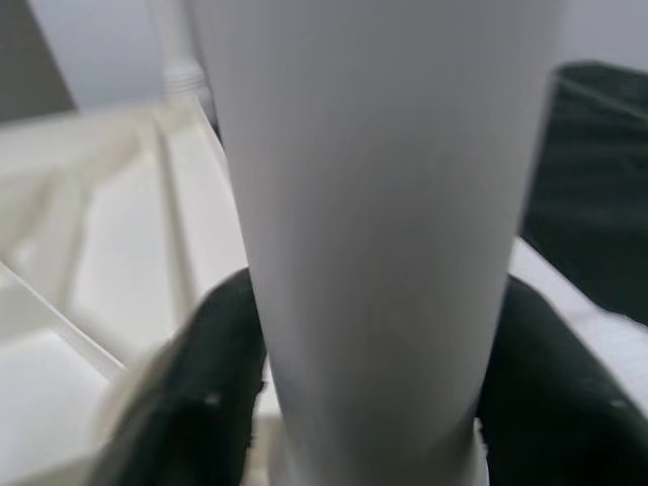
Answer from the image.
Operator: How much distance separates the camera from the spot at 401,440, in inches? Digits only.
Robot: 2.4
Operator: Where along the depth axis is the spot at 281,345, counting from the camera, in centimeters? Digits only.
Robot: 6.2
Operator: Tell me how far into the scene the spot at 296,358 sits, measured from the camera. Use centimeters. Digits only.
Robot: 6.0
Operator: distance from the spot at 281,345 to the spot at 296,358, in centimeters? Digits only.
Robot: 0.3
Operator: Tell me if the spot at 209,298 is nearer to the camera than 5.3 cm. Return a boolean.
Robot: False
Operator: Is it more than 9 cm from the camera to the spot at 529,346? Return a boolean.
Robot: False
